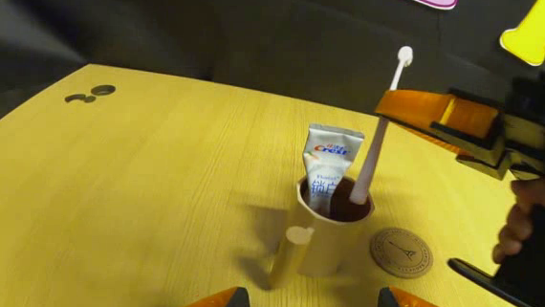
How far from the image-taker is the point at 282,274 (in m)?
0.255

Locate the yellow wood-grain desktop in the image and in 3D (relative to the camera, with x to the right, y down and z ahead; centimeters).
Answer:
(93, 208), at (-21.3, 6.9, 31.1)

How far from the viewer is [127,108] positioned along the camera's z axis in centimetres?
49.9

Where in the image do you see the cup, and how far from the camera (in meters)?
(328, 232), 0.249 meters

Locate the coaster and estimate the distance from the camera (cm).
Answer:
[400,252], 33.9 cm

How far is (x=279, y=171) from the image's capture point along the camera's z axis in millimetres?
438

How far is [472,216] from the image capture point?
16.58 inches

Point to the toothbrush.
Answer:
(379, 127)

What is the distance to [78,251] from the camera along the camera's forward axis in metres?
0.258

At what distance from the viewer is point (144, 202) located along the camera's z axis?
0.337m

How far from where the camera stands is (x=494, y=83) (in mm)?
552

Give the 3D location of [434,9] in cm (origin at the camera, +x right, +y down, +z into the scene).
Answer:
(29.6, -32.0, 46.5)

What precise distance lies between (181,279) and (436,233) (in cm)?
34.2

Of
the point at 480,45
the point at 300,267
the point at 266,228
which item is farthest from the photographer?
the point at 480,45

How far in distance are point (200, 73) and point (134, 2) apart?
23.3 centimetres

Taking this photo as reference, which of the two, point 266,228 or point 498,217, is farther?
point 498,217

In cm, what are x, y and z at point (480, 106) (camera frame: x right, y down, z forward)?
(11.8, -3.2, 14.4)

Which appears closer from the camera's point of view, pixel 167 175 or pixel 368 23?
pixel 167 175

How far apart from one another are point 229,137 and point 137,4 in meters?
0.379

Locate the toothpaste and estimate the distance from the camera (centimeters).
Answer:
(326, 161), 26.1 centimeters

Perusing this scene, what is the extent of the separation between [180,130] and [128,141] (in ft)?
0.285

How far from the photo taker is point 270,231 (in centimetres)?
34.0
